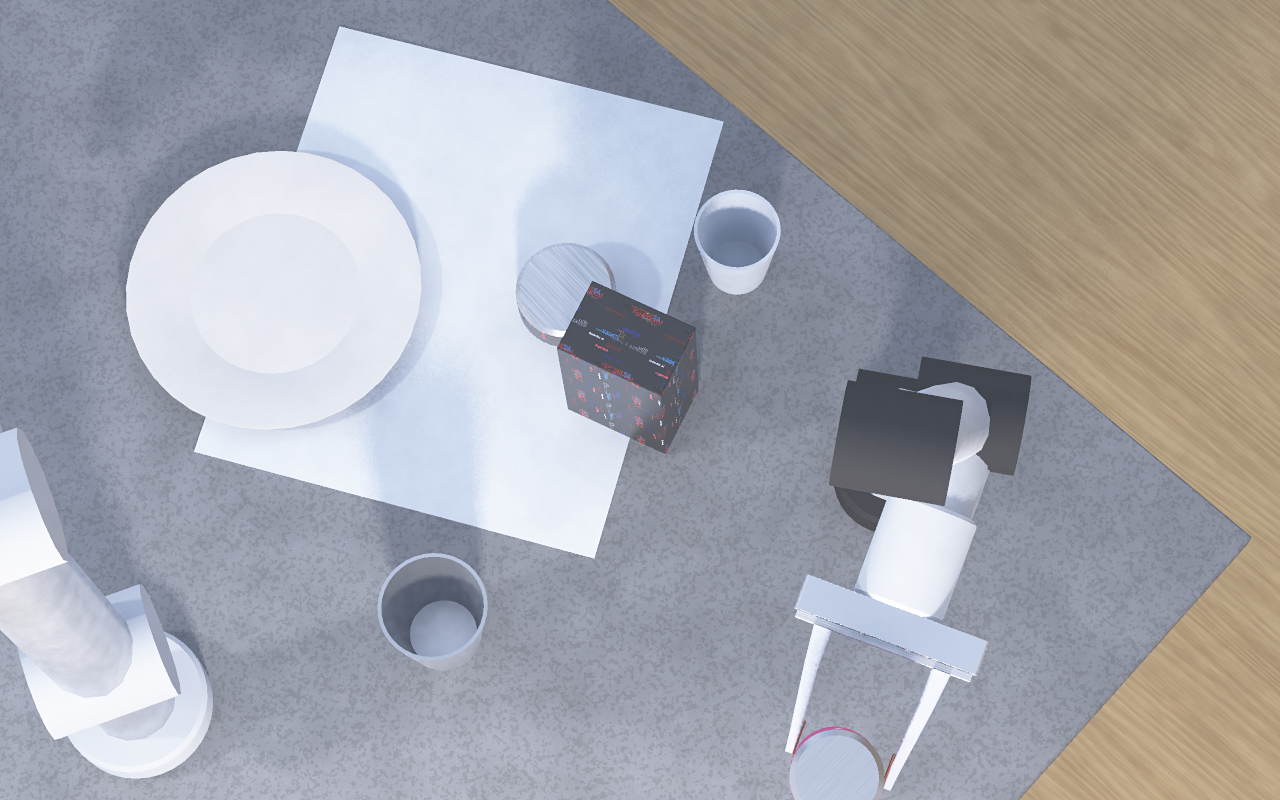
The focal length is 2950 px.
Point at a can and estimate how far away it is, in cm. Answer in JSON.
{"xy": [558, 287], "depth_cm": 249.1}
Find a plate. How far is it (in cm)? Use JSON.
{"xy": [273, 290], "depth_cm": 253.2}
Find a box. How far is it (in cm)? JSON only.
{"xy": [629, 367], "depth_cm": 233.5}
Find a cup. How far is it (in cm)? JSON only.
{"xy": [434, 610], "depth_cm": 244.2}
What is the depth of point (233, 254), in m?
2.543
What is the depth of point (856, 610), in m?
2.088
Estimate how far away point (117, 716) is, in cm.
225.6
